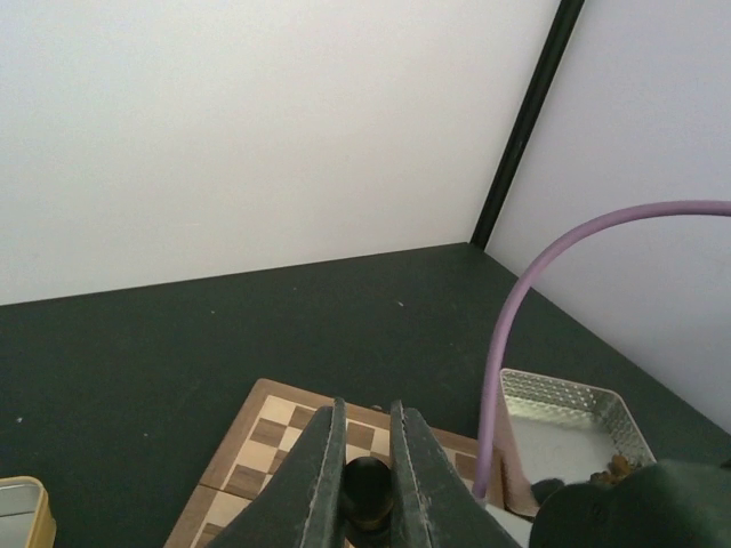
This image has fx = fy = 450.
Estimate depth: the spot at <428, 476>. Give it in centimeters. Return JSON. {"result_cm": 6.2}
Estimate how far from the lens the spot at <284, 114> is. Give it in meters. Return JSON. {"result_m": 0.642}
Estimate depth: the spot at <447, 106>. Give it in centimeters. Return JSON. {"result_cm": 79.1}
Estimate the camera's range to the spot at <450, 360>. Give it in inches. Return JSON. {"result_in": 25.8}
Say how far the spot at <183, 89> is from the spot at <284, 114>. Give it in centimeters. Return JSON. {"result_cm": 14.2}
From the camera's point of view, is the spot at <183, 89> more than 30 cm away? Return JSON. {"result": true}
